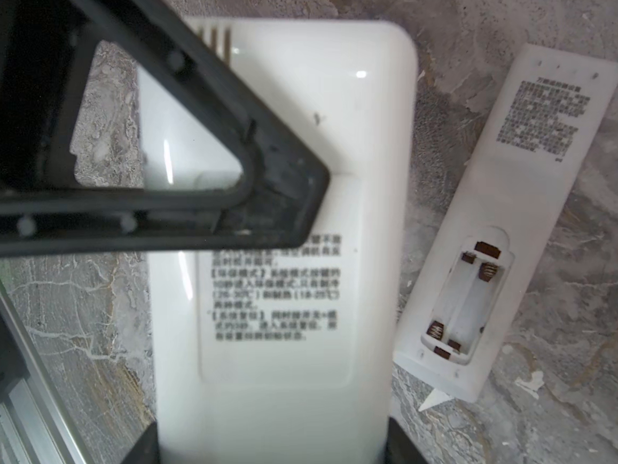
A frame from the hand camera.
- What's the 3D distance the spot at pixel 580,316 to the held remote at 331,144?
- 20.4 cm
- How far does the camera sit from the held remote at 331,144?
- 6.6 cm
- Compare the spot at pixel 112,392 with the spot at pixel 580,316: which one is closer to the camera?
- the spot at pixel 580,316
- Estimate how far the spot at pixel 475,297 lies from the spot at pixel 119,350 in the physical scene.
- 24.8 cm
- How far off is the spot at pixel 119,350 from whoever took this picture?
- 26.1 cm
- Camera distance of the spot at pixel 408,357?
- 19.8 cm
